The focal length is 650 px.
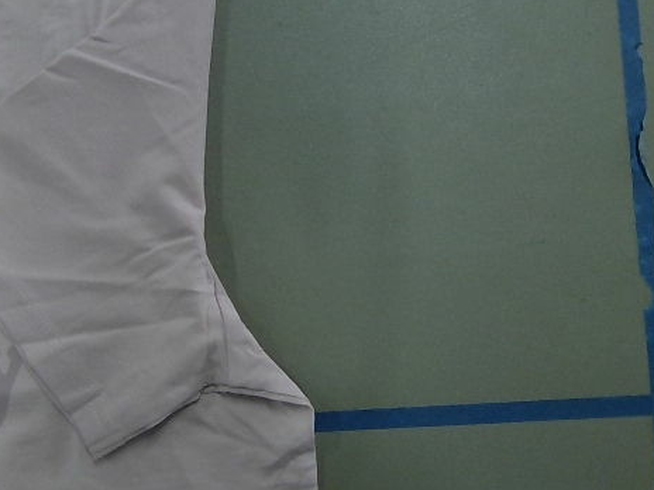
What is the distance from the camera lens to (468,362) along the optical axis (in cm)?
31.9

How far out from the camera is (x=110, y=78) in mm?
331

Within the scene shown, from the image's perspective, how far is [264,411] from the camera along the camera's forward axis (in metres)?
0.316

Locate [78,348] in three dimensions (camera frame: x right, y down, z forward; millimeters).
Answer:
(-123, 51, 318)

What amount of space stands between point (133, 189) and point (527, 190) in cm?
19.7

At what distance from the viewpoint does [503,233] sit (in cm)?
32.5

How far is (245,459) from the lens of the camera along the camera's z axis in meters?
0.315

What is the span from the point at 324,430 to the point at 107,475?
4.28 inches

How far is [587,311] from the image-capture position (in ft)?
1.054

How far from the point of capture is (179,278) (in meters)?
0.319

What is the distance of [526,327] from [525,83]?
0.398 ft

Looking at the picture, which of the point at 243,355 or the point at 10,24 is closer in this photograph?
the point at 243,355

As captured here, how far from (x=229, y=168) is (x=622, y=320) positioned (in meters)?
0.206

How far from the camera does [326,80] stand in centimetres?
33.1

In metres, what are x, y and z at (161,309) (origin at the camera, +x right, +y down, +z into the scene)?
(-0.082, 0.032, 0.318)

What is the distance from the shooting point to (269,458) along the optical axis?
12.41 inches

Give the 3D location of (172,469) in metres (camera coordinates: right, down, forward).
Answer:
(-0.075, 0.110, 0.315)

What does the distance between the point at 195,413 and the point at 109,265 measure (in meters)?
0.085

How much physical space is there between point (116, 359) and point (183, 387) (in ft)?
0.120
